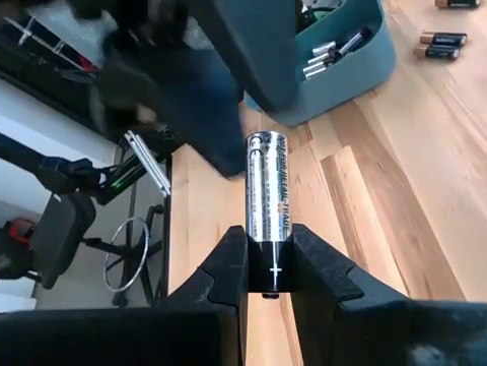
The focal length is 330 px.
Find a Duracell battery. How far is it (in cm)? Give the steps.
Pixel: (443, 39)
Edges: (420, 36), (466, 40)
Apparent span = √((466 − 420)² + (40 − 36)²) = 46 px
Real span ≈ 5.2 cm
Distance from the camera = focal length × real span / apparent span = 330 × 5.2 / 46 = 37.3 cm
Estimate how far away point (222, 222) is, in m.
0.523
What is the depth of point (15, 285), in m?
2.753
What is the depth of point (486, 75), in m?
0.338
